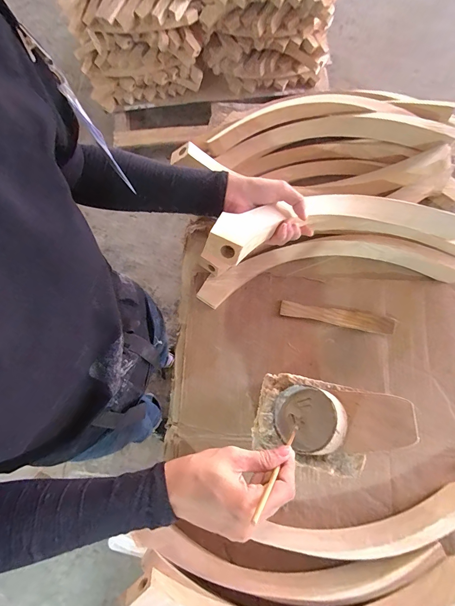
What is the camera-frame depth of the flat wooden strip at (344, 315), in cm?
62.5
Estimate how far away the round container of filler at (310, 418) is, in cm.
41.7
